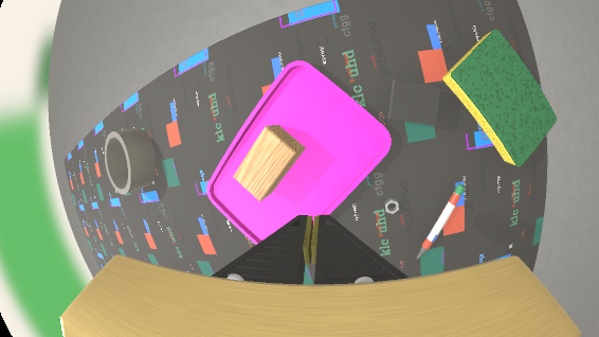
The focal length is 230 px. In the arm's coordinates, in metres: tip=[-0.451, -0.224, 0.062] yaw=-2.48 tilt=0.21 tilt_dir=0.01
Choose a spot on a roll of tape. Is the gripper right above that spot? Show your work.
Roll of tape: pixel (135, 157)
Spot straight below the gripper: (341, 172)
Offset right in the image: about -0.270 m
Offset up in the image: about 0.020 m
Image right, in the arm's axes = (cos(yaw), sin(yaw)) = (cos(-2.48), sin(-2.48)) = (-0.789, -0.614)
Image up, in the arm's axes = (-sin(yaw), cos(yaw)) = (0.614, -0.789)
Move = offset right * image right + offset up * image up = -0.270 * (-0.789, -0.614) + 0.020 * (0.614, -0.789) = (0.225, 0.150) m
New position = tip + move = (-0.451, -0.224) + (0.225, 0.150) = (-0.226, -0.074) m
Length of the move = sqrt(0.225^2 + 0.150^2) = 0.270 m
Lined up (within 0.02 m)? 0.270 >= 0.02, so no
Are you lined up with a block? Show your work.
Block: pixel (268, 161)
Spot straight below the gripper: (341, 172)
Offset right in the image: about -0.060 m
Offset up in the image: about 0.016 m
Image right, in the arm's axes = (cos(yaw), sin(yaw)) = (cos(-2.48), sin(-2.48)) = (-0.789, -0.614)
Image up, in the arm's axes = (-sin(yaw), cos(yaw)) = (0.614, -0.789)
Move = offset right * image right + offset up * image up = -0.060 * (-0.789, -0.614) + 0.016 * (0.614, -0.789) = (0.057, 0.024) m
New position = tip + move = (-0.451, -0.224) + (0.057, 0.024) = (-0.394, -0.200) m
Length of the move = sqrt(0.057^2 + 0.024^2) = 0.062 m
Lined up (within 0.02 m)? 0.062 >= 0.02, so no
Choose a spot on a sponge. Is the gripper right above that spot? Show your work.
Sponge: pixel (503, 98)
Spot straight below the gripper: (341, 172)
Offset right in the image: about 0.149 m
Offset up in the image: about 0.072 m
Image right, in the arm's axes = (cos(yaw), sin(yaw)) = (cos(-2.48), sin(-2.48)) = (-0.789, -0.614)
Image up, in the arm's axes = (-sin(yaw), cos(yaw)) = (0.614, -0.789)
Move = offset right * image right + offset up * image up = 0.149 * (-0.789, -0.614) + 0.072 * (0.614, -0.789) = (-0.073, -0.148) m
New position = tip + move = (-0.451, -0.224) + (-0.073, -0.148) = (-0.524, -0.372) m
Length of the move = sqrt((-0.073)^2 + (-0.148)^2) = 0.165 m
Lined up (within 0.02 m)? 0.165 >= 0.02, so no
